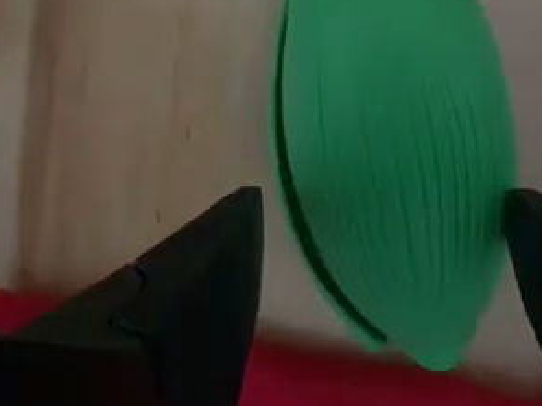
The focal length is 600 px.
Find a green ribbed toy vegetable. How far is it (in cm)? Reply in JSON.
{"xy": [391, 119], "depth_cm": 10.7}
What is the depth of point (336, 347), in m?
0.150
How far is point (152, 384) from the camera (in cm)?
5.8
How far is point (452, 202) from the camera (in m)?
0.108
